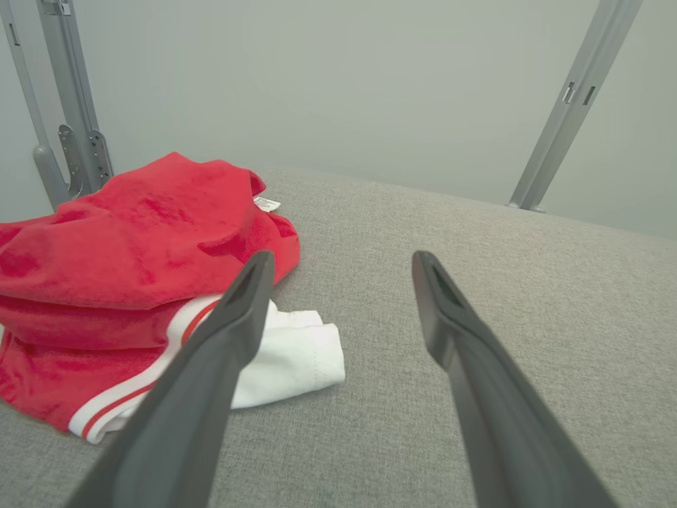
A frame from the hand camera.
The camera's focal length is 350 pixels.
Prompt: The surface at (476, 224) is how far from the camera?
A. 788 millimeters B. 388 millimeters C. 1602 millimeters D. 3257 millimeters
Response: B

Prompt: closer one? the surface at (297, 298) / the surface at (671, 163)
A. the surface at (297, 298) B. the surface at (671, 163)
Response: A

Prompt: what is distance of the surface at (419, 382) to the camera
A. 150 millimeters B. 216 millimeters
Response: B

Prompt: Estimate the distance between the camera and the surface at (465, 367).
A. 36 millimeters B. 71 millimeters
Response: B

Prompt: Along the viewing direction, how far away is the surface at (527, 67)?
A. 621 millimeters B. 1358 millimeters
Response: A

Prompt: What's the distance to the surface at (247, 89) from the camera position?
A. 1027 millimeters B. 696 millimeters
Response: B

